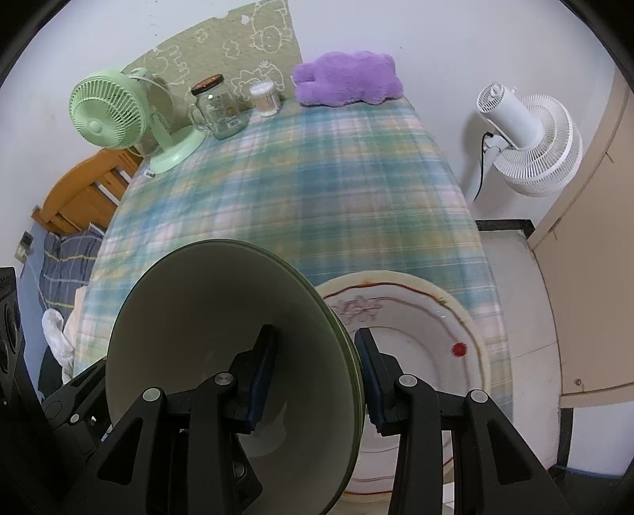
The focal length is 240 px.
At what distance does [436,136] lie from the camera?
0.569 m

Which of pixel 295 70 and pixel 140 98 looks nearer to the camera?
pixel 140 98

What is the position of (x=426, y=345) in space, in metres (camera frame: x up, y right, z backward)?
(-0.064, 0.096, -0.188)

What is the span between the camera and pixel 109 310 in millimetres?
310

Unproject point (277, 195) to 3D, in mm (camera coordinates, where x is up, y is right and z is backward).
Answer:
(108, -53, -335)

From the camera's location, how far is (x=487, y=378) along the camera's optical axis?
0.146 m

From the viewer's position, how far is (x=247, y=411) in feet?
0.217

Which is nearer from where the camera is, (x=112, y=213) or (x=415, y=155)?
(x=415, y=155)

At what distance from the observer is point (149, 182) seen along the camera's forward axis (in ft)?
1.481

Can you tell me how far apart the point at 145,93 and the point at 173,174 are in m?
0.198

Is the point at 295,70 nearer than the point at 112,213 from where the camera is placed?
Yes

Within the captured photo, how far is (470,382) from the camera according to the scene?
15.1 cm

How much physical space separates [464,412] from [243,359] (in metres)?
0.084

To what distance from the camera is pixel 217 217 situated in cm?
34.1

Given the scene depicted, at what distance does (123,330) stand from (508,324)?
1.206m

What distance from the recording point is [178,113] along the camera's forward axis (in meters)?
0.474

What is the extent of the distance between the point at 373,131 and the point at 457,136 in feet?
1.324

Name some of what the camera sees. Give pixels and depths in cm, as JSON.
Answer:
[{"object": "floral plate", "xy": [428, 317], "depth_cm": 18.5}, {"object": "plaid table", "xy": [317, 178], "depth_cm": 33.6}]
